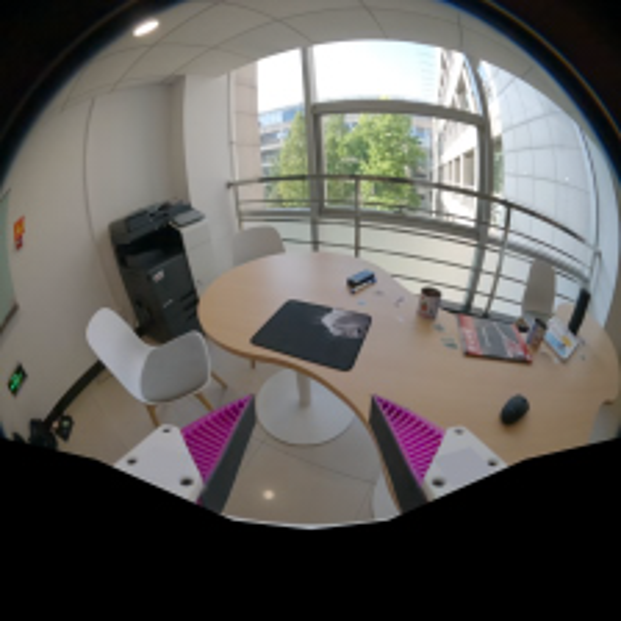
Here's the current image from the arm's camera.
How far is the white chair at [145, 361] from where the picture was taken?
1.02 m
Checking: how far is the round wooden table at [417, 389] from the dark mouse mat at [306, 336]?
0.33 m
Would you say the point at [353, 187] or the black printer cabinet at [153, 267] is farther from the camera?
the point at [353, 187]
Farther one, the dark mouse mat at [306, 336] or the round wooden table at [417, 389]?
the dark mouse mat
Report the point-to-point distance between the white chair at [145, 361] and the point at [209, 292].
0.55 m
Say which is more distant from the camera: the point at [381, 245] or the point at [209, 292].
the point at [381, 245]
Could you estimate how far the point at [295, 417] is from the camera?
1.26 m
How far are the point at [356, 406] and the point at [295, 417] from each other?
0.90 m
